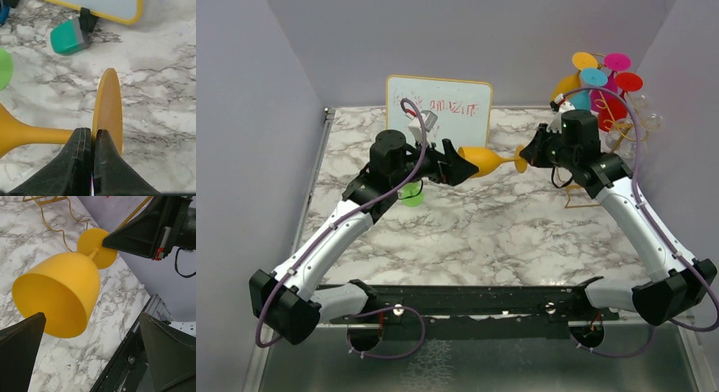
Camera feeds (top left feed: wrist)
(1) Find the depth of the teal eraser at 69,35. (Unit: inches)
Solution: Around 17.7 inches.
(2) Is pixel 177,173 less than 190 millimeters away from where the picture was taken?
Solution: No.
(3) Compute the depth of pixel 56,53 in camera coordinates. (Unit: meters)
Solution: Somewhere near 0.482 meters.
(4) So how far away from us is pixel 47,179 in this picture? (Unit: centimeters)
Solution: It's about 8.8 centimeters away.
